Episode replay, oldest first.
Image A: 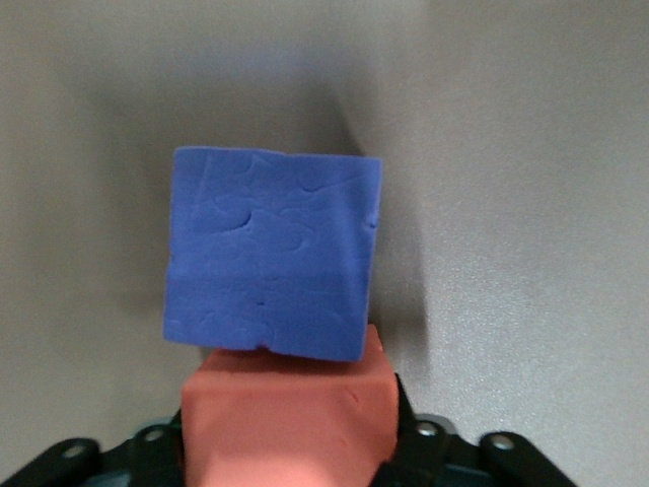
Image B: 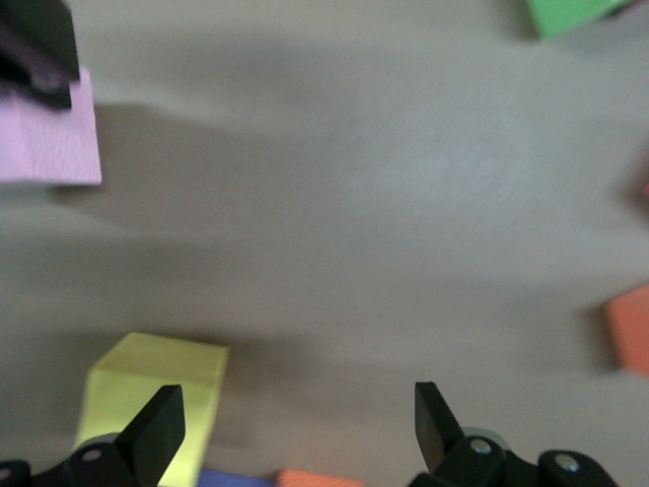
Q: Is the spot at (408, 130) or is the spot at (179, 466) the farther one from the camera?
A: The spot at (408, 130).
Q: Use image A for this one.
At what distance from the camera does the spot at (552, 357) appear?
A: Around 161 millimetres.
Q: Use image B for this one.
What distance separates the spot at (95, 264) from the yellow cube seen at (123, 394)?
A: Around 92 millimetres.
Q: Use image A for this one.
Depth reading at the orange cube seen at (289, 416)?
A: Around 108 millimetres.
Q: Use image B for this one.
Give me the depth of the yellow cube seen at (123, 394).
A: Around 202 millimetres.
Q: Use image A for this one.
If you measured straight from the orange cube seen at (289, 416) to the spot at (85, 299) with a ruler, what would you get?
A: Around 127 millimetres.
